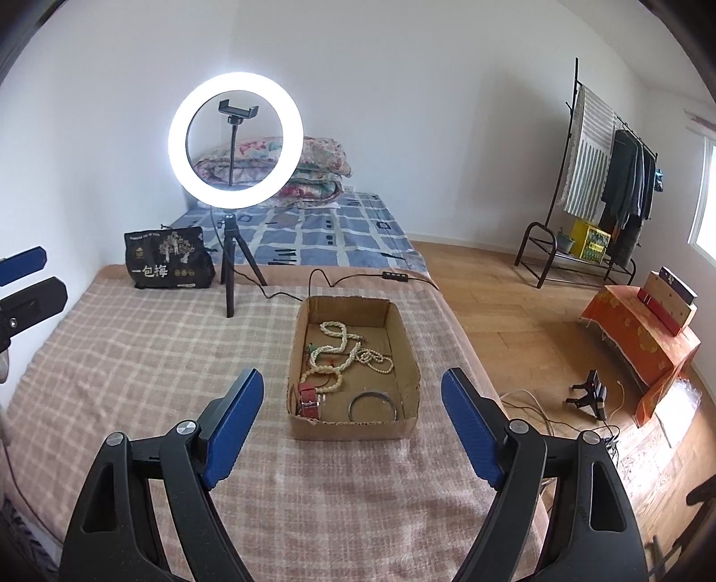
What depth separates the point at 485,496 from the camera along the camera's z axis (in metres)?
0.264

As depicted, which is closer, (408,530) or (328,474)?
(408,530)

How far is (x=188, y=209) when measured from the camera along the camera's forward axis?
3.742 ft

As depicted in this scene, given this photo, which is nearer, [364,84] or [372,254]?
[372,254]

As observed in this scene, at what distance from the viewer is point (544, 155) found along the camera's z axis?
4.884 feet

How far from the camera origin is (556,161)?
59.33 inches

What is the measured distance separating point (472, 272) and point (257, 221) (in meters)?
1.254

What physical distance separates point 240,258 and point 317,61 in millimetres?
1311

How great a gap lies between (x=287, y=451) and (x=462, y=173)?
1845 mm

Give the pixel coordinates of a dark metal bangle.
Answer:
[372,405]

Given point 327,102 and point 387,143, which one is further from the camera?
point 387,143

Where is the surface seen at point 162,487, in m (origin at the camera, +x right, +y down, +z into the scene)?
(-0.241, 0.241, 0.224)

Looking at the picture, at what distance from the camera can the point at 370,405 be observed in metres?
0.384

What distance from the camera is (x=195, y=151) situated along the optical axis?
3.555 feet

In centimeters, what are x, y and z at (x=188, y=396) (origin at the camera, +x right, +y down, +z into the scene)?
(-25.2, 15.2, 35.2)

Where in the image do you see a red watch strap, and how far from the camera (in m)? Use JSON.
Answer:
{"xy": [308, 400], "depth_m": 0.320}

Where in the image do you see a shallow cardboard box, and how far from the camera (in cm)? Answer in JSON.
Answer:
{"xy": [405, 358], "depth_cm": 42.0}

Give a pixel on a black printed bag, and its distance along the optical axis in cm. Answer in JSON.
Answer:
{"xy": [166, 260], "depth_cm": 54.1}

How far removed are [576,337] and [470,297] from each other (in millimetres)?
678

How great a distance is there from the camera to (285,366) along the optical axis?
435 millimetres

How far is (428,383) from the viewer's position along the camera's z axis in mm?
431

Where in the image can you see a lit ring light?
(235, 141)
